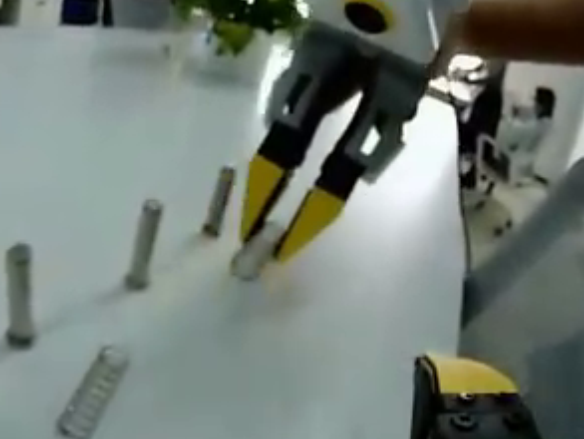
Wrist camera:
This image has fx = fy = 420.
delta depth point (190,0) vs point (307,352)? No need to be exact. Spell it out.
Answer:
Fifty-seven centimetres
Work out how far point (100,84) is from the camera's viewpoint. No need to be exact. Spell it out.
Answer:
Sixty centimetres
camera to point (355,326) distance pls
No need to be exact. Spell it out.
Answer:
Twenty-eight centimetres
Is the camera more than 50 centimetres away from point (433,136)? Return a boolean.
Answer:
True
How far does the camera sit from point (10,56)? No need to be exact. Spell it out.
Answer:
Sixty-two centimetres
